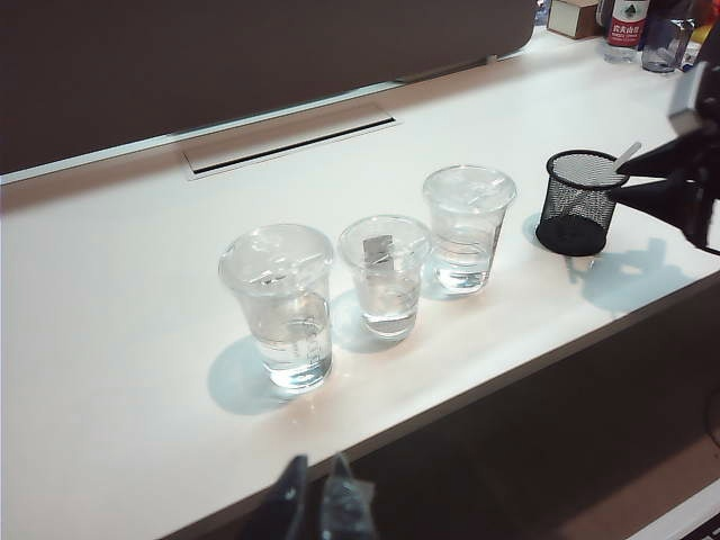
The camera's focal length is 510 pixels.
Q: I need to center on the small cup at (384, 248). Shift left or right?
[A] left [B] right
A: B
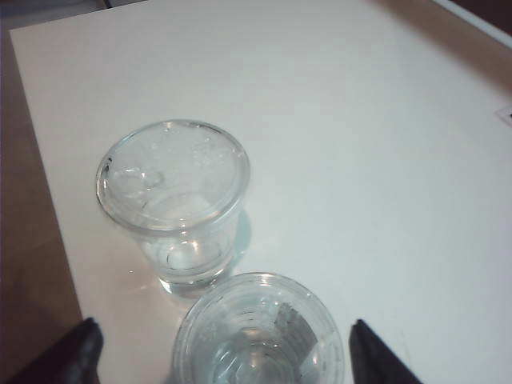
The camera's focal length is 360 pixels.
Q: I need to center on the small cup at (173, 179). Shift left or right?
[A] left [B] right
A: A
